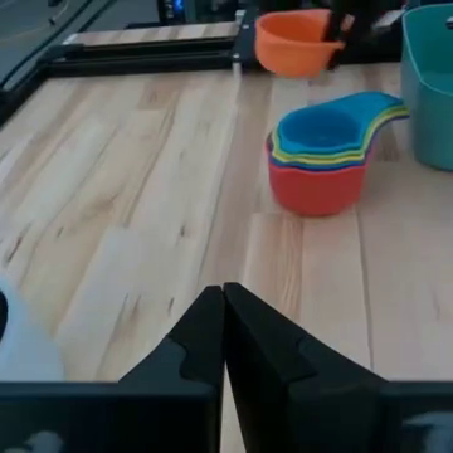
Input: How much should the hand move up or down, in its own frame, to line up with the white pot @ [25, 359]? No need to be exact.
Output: down: 90 mm
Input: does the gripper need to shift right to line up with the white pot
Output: no
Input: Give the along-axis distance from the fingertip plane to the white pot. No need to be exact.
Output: 93 mm
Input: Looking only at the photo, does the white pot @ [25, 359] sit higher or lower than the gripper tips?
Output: lower
